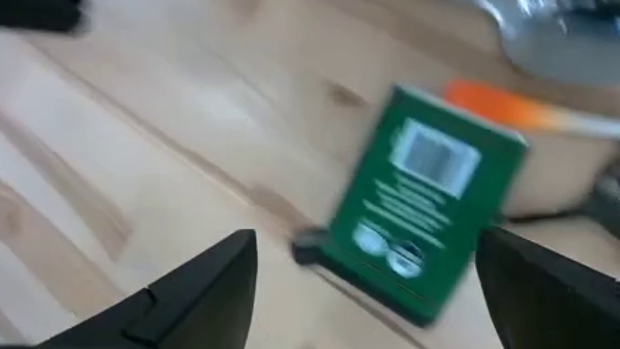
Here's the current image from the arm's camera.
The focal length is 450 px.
the depth at the point at <17, 3> in m? Digits only. 0.156
closest to cam between the point at <498, 239> and the metal spoon located at <586, 26>? point at <498, 239>
Estimate the distance that separates the small green box located at <426, 200> and the metal spoon located at <586, 26>. Give it in m. Digits only. 0.086
depth from camera for the small green box located at <426, 200>
Give it in m. Digits only. 0.172
Does the point at <332, 26> lie farther from the camera than the point at <591, 344>? Yes
distance the point at <17, 3> and the point at <458, 189>
Give it in m. Digits only. 0.167
Is the point at <458, 189> further away from the camera than the point at <230, 342>? Yes
